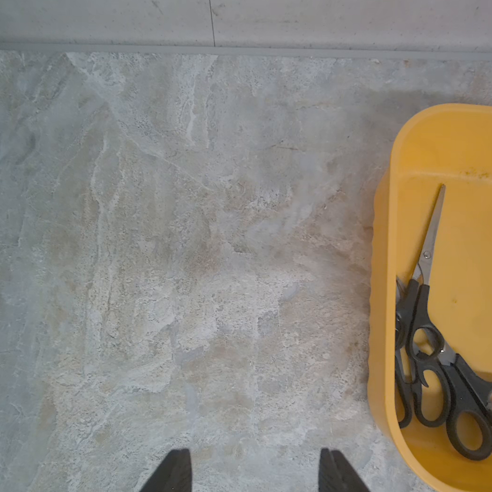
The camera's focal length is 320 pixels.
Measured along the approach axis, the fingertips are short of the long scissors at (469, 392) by 12 cm.
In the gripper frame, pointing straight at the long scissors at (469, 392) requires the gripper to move down.
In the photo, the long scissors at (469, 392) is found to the right of the gripper.
